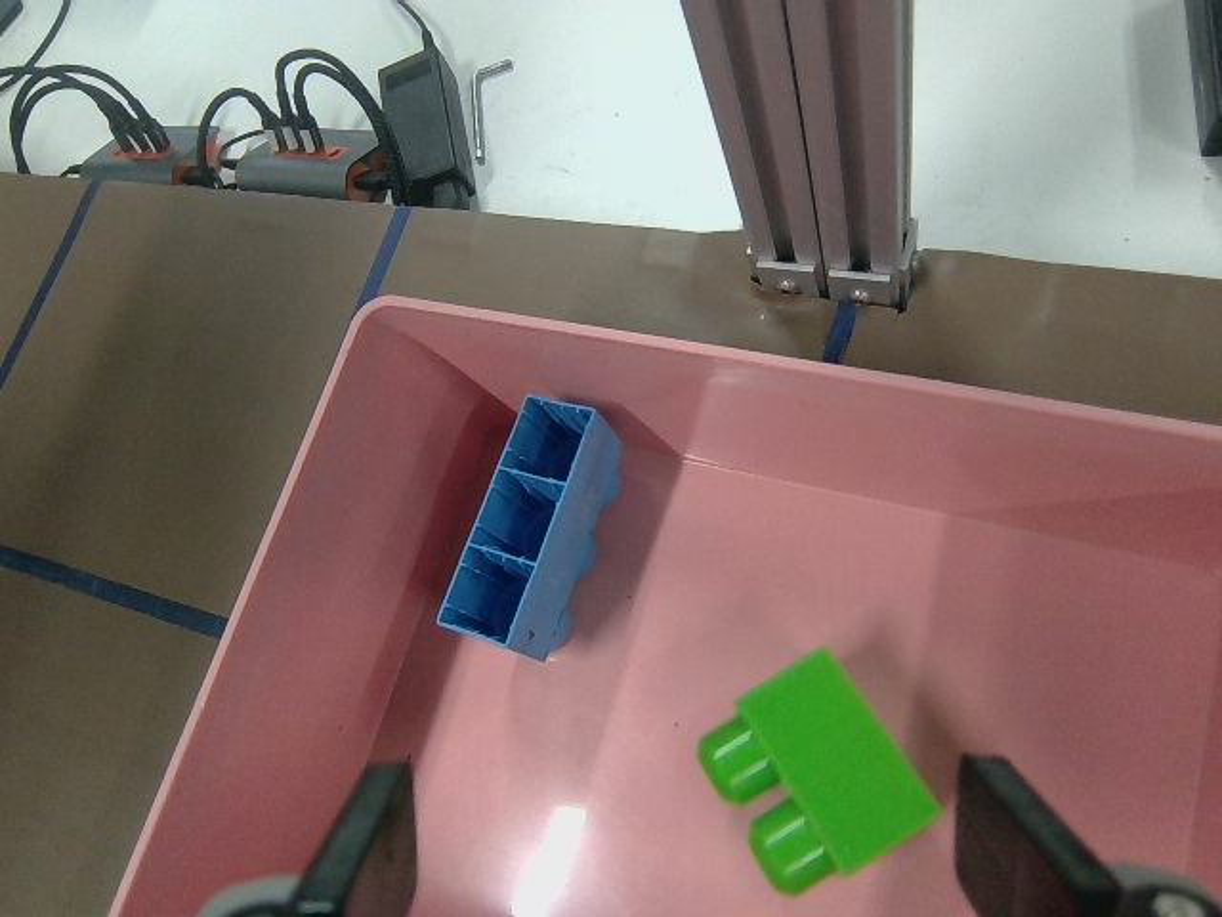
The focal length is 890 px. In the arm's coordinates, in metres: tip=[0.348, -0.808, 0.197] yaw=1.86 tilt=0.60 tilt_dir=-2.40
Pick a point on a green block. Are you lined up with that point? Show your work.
Green block: at (804, 734)
Spot straight below the gripper: (785, 811)
Offset right in the image ≈ 0.009 m
Offset up in the image ≈ 0.023 m
Image right, in the arm's axes = (cos(yaw), sin(yaw)) = (cos(1.86), sin(1.86)) = (-0.285, 0.958)
Image up, in the arm's axes = (-sin(yaw), cos(yaw)) = (-0.958, -0.285)
Move = offset right × image right + offset up × image up = 0.009 × (-0.285, 0.958) + 0.023 × (-0.958, -0.285) = (-0.025, 0.002) m
Goal = tip + move = (0.348, -0.808) + (-0.025, 0.002) = (0.323, -0.806) m
Distance to move = √((-0.025)² + 0.002²) = 0.025 m
Lined up (within 0.02 m)? 0.025 ≥ 0.02, so no
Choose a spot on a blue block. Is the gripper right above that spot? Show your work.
Blue block: at (562, 430)
Spot straight below the gripper: (785, 811)
Offset right in the image ≈ -0.077 m
Offset up in the image ≈ 0.148 m
Image right, in the arm's axes = (cos(yaw), sin(yaw)) = (cos(1.86), sin(1.86)) = (-0.285, 0.958)
Image up, in the arm's axes = (-sin(yaw), cos(yaw)) = (-0.958, -0.285)
Move = offset right × image right + offset up × image up = -0.077 × (-0.285, 0.958) + 0.148 × (-0.958, -0.285) = (-0.120, -0.116) m
Goal = tip + move = (0.348, -0.808) + (-0.120, -0.116) = (0.228, -0.924) m
Distance to move = √((-0.120)² + (-0.116)²) = 0.167 m
Lined up (within 0.02 m)? 0.167 ≥ 0.02, so no
